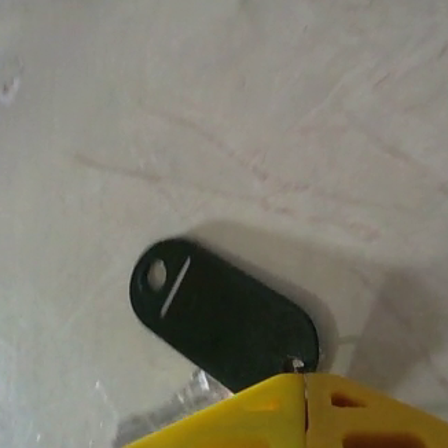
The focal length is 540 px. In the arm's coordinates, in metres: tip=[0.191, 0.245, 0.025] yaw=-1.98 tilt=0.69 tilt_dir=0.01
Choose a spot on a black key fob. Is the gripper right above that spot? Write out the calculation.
Black key fob: at (219, 314)
Going straight down, the gripper lands at: (331, 390)
Error right in the picture ≈ -0.024 m
Error up in the picture ≈ 0.015 m
Picture right, in the arm's axes = (cos(yaw), sin(yaw)) = (cos(-1.98), sin(-1.98)) = (-0.398, -0.917)
Picture up, in the arm's axes = (-sin(yaw), cos(yaw)) = (0.917, -0.398)
Move = error right × picture right + error up × picture up = -0.024 × (-0.398, -0.917) + 0.015 × (0.917, -0.398) = (0.023, 0.016) m
New position = tip + move = (0.191, 0.245) + (0.023, 0.016) = (0.214, 0.261) m
Length of the move = √(0.023² + 0.016²) = 0.028 m
Lined up (within 0.02 m)? 0.028 ≥ 0.02, so no
